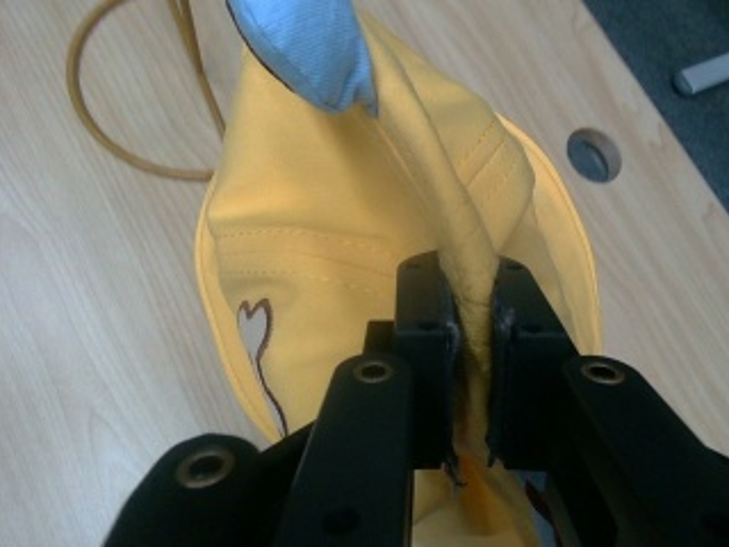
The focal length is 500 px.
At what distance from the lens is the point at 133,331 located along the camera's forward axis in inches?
11.82

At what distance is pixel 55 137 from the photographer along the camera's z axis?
325 millimetres

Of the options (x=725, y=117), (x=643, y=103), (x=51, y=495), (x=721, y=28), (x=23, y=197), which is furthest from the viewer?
(x=721, y=28)

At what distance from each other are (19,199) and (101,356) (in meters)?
0.108

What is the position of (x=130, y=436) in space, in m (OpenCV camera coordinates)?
(-0.128, 0.090, 0.285)

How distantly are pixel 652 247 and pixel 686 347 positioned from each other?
0.263ft

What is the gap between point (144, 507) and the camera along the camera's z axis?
5.4 centimetres

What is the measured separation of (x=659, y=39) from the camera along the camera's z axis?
1.234 m

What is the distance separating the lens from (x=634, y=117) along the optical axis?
40.0cm

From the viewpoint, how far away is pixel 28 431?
28.0cm

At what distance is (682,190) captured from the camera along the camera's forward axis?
387mm

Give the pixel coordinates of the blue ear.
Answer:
(308, 44)

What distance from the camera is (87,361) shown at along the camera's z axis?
0.961 ft

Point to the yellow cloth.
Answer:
[383, 229]

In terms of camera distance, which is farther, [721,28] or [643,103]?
[721,28]

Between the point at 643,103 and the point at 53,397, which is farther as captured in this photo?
the point at 643,103

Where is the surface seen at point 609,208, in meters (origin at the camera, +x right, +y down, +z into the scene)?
(0.192, -0.051, 0.372)

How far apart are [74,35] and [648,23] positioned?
139.7 centimetres

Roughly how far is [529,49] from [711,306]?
0.255 m
